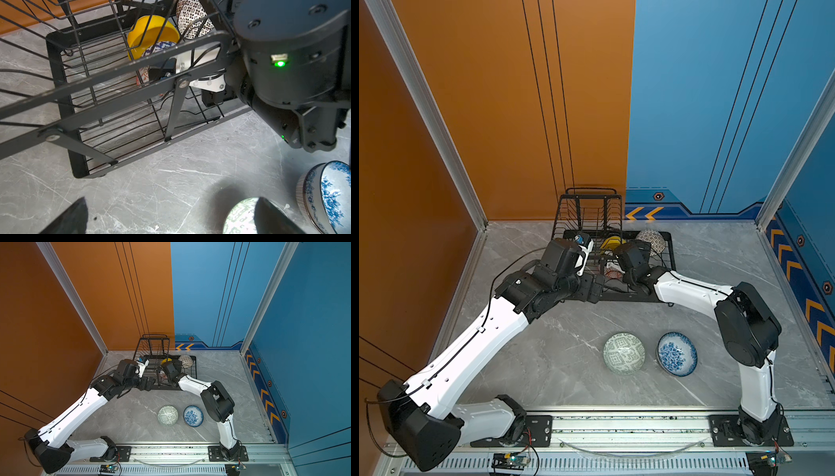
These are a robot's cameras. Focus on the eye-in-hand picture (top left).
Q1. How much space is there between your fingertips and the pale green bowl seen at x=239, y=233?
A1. 29.1 centimetres

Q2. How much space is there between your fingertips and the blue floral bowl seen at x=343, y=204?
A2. 38.1 centimetres

